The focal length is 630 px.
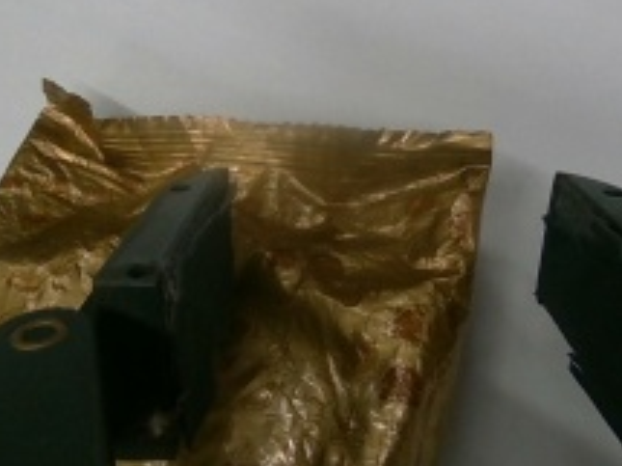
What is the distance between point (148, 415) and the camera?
0.240 feet

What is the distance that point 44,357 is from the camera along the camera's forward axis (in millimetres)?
62

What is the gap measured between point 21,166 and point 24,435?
7.7 cm

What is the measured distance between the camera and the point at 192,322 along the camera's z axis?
74 mm

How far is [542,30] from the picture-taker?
142 millimetres

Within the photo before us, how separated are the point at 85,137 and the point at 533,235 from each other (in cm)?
8.8

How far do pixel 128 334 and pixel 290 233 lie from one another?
0.101 feet

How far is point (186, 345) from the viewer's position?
7.3cm

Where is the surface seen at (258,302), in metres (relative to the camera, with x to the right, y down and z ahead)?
(-0.007, 0.009, 0.087)

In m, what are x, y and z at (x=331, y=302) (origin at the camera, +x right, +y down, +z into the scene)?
(0.003, 0.011, 0.099)

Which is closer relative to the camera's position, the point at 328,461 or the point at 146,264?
the point at 146,264

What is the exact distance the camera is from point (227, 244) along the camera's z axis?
87mm

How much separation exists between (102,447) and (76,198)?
7.0 centimetres

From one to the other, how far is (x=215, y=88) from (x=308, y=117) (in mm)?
24

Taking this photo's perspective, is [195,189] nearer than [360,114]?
Yes

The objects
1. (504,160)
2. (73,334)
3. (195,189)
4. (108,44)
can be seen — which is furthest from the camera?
(108,44)

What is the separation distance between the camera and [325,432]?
9.2 centimetres

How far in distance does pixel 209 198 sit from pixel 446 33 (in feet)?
0.281

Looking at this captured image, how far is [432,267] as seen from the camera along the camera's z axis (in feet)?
0.326

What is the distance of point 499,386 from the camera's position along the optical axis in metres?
0.116

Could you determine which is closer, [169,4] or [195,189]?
[195,189]

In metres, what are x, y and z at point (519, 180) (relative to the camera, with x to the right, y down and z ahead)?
(0.043, -0.011, 0.129)

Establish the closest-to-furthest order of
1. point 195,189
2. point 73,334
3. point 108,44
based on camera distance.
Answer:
point 73,334 < point 195,189 < point 108,44
